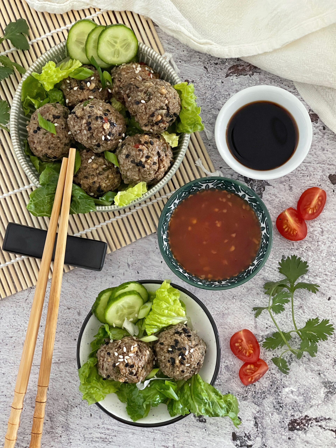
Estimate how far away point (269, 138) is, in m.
0.600
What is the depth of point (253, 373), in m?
0.586
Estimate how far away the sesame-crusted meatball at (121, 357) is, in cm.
57.7
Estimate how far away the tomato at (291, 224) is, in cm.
61.1
